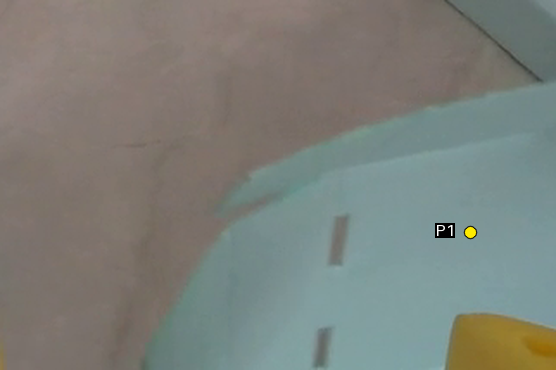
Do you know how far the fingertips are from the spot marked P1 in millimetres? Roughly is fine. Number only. 148
